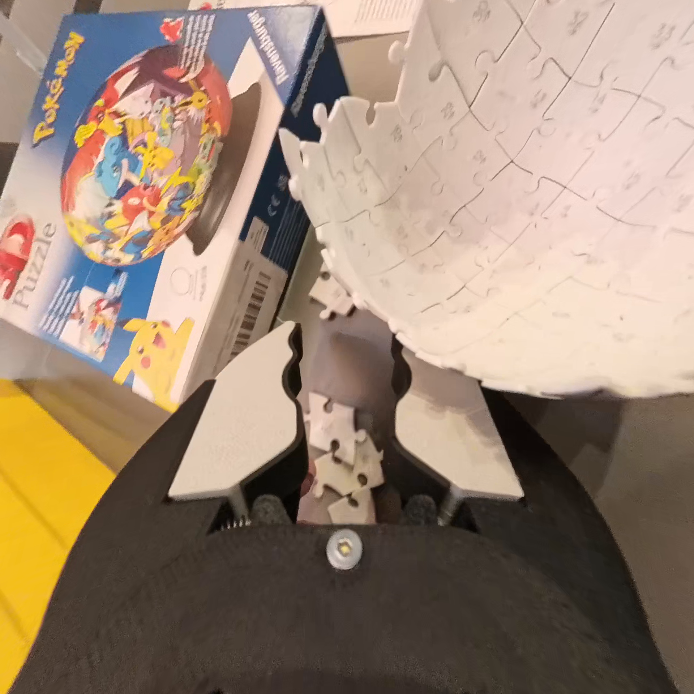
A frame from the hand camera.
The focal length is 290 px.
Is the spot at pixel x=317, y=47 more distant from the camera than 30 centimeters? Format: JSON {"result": false}
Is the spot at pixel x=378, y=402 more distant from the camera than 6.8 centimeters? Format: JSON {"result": true}
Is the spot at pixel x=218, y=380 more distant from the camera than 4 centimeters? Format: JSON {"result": true}
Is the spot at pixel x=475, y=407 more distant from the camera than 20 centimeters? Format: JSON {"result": false}
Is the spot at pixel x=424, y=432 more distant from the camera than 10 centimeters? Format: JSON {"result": false}
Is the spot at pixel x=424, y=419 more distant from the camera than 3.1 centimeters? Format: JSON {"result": true}
